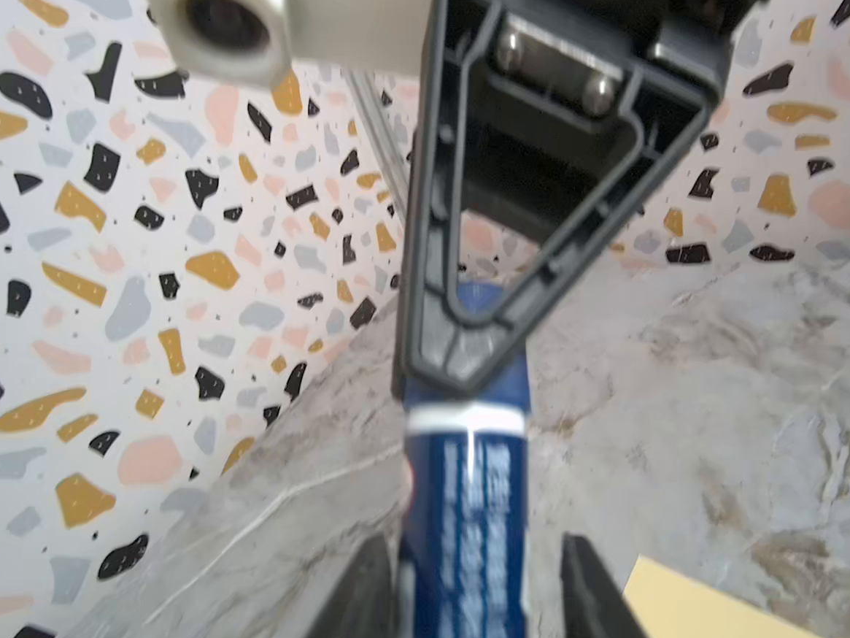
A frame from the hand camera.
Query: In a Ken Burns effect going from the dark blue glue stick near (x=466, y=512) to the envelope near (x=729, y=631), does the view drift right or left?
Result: right
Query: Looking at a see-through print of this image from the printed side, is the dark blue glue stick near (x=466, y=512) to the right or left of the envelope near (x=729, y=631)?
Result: left
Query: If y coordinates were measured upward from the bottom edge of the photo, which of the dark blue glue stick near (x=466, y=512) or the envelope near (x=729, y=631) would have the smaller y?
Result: the envelope
